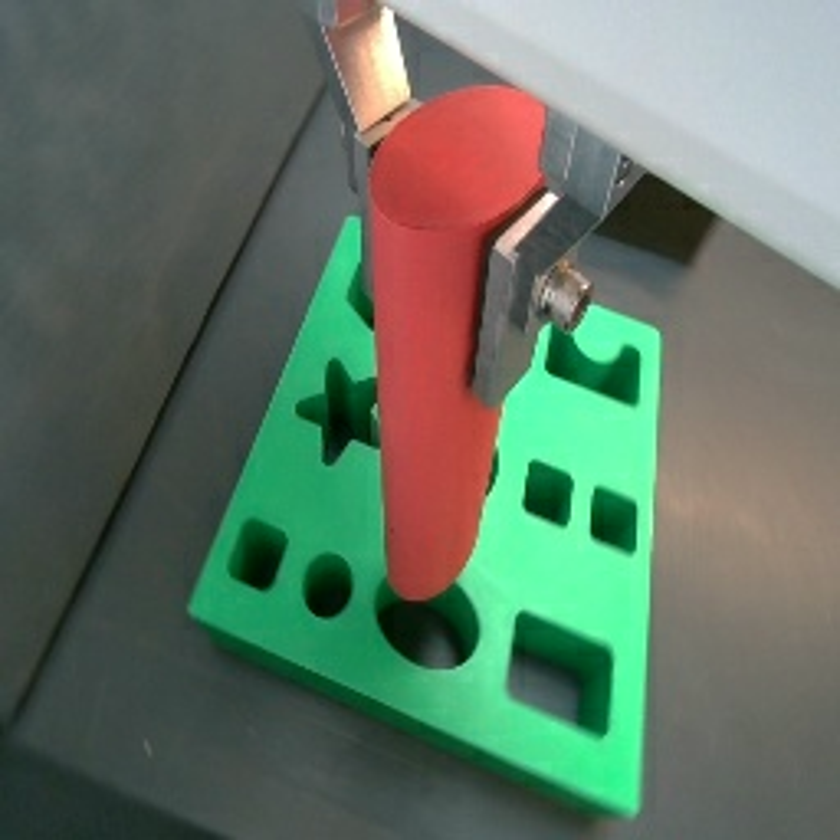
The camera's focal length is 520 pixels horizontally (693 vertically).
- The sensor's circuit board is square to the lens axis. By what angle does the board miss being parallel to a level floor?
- 32 degrees
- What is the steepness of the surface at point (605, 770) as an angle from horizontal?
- 0 degrees
